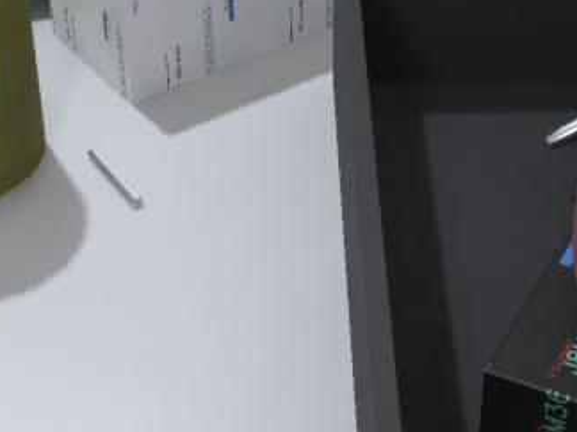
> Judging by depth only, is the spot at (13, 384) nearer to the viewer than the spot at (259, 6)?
yes
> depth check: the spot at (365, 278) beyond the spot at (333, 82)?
no
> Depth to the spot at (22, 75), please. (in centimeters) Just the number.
62.6
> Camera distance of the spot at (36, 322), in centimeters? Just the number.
59.5
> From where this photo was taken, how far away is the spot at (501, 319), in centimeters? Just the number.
59.0
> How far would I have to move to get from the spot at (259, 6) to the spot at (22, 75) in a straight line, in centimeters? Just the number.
12.2
